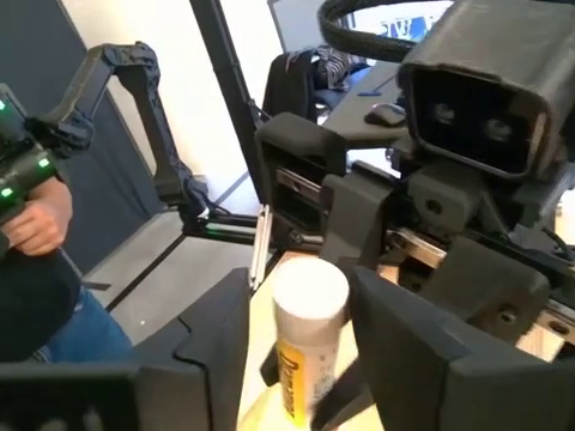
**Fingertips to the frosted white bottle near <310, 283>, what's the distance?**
0.007 metres

